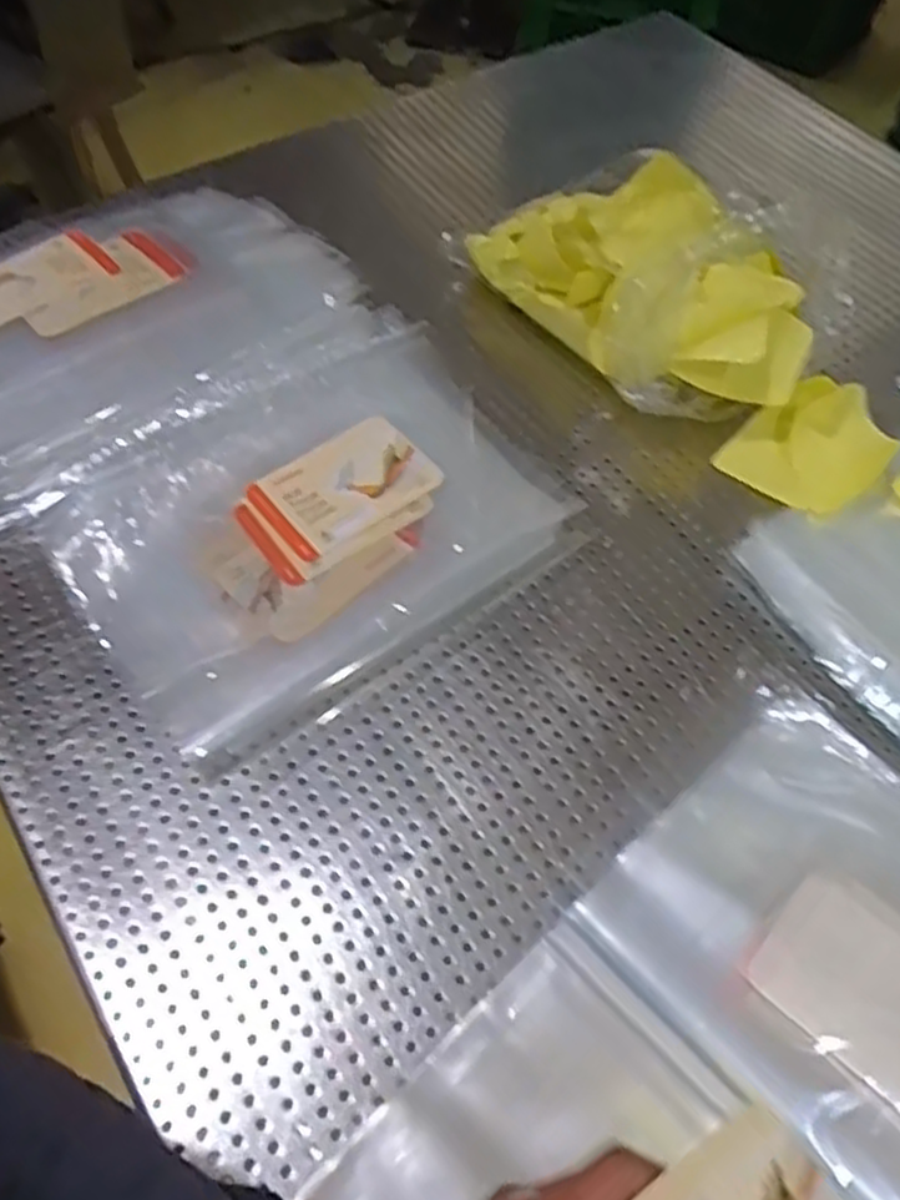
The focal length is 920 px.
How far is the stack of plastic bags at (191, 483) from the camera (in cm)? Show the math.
Endpoints: (130, 692), (516, 451)
Actual size ≈ 33.4 cm
Size in the image = √((516 - 130)² + (692 - 451)²) = 455 px
Depth = focal length × actual size / size in the image = 920 × 33.4 / 455 = 67.5 cm
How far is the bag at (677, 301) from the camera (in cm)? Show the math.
Endpoints: (468, 256), (846, 256)
Actual size ≈ 32.4 cm
Size in the image = 846 - 468 = 378 px
Depth = focal length × actual size / size in the image = 920 × 32.4 / 378 = 78.9 cm
